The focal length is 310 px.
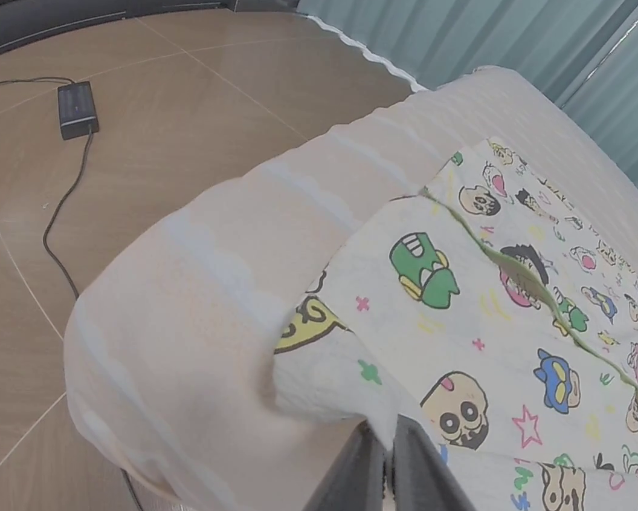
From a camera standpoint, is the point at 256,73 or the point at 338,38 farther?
the point at 338,38

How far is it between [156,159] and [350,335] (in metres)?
0.783

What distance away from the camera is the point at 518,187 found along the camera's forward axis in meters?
0.306

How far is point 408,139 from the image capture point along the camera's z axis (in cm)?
28.1

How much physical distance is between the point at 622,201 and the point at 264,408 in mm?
920

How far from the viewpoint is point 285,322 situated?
0.437ft

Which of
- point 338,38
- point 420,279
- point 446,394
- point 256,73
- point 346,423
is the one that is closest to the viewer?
point 346,423

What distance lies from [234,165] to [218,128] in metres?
0.160

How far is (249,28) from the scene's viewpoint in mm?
1361

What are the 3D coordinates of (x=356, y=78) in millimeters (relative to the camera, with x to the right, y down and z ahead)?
(153, -870, 1418)

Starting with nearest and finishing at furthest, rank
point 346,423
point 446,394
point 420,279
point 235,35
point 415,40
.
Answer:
point 346,423, point 446,394, point 420,279, point 235,35, point 415,40

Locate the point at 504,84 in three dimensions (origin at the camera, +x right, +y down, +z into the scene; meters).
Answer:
(0.498, -0.490, 0.709)

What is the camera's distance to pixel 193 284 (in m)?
0.140

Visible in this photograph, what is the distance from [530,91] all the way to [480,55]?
2.034 feet

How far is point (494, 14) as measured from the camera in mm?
1138

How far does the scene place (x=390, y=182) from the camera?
8.89 inches

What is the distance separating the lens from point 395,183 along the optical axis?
22.7 centimetres

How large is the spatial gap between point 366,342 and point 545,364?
0.126 meters

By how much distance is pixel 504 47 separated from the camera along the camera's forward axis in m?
1.196

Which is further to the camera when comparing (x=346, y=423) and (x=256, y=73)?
(x=256, y=73)

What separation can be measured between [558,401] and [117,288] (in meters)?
0.253

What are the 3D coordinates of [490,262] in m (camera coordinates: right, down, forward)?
(0.119, 0.005, 0.198)

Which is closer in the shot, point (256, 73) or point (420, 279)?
point (420, 279)
